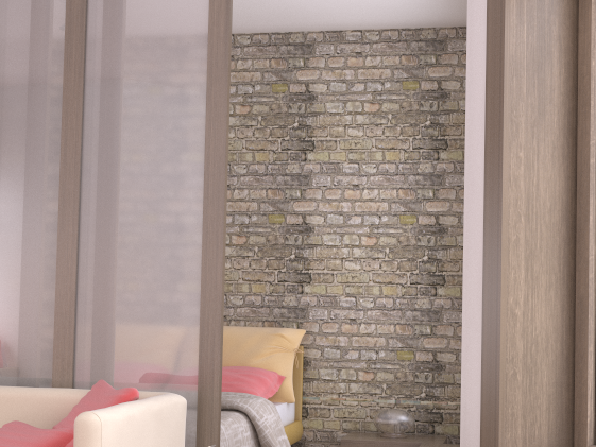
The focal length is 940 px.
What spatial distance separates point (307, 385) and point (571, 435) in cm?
336

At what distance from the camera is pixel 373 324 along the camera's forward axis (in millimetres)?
6903

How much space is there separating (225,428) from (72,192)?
1.56 meters

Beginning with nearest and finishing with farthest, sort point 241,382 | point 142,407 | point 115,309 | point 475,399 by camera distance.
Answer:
point 142,407, point 475,399, point 115,309, point 241,382

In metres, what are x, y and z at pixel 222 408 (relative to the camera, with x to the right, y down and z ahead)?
(-0.45, 1.10, 5.60)

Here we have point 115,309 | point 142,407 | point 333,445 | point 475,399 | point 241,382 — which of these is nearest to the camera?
point 142,407

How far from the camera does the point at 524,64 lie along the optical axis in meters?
3.83

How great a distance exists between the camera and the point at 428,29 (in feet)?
23.0

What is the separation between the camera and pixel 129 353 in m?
4.31

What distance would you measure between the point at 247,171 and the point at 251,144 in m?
0.21

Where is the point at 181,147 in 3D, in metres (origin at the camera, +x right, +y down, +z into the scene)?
(-0.53, -0.35, 4.35)

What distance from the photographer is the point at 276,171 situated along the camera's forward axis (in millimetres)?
7187

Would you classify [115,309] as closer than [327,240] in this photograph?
Yes

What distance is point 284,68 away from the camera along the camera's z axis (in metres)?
7.25

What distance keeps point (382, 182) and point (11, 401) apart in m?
3.58

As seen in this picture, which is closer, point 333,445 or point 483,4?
point 483,4

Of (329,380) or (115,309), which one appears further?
(329,380)

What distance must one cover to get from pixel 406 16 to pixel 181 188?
10.1 feet

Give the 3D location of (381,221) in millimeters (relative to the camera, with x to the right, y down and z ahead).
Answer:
(623, -15, 6960)

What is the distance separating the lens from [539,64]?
3860 mm

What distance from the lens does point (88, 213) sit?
4.42 metres

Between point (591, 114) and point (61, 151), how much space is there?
239cm

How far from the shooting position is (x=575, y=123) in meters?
3.93
